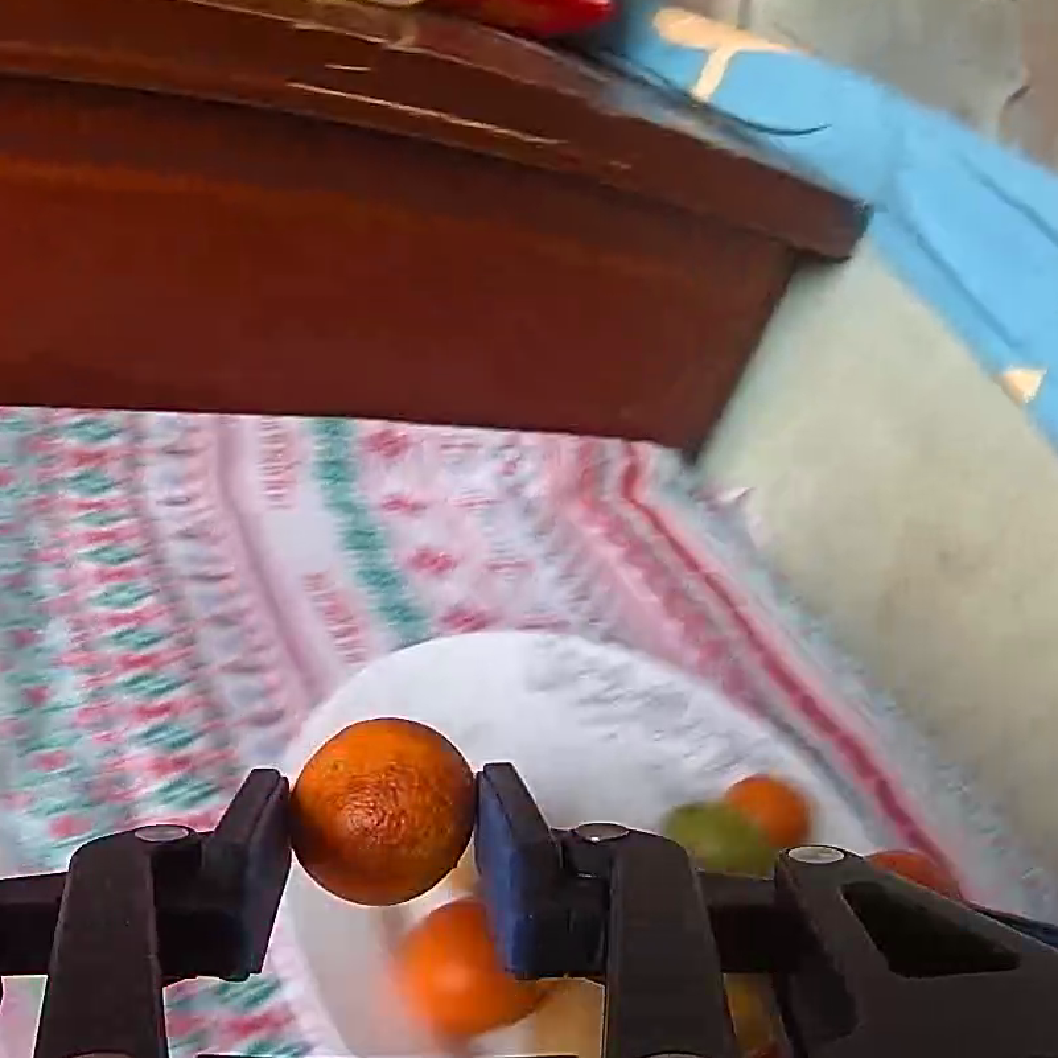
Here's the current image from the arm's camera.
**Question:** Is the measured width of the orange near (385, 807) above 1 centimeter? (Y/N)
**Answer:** Y

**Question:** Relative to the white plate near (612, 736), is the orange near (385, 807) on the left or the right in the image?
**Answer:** left

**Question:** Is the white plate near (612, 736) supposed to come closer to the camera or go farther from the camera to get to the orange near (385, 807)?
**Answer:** closer

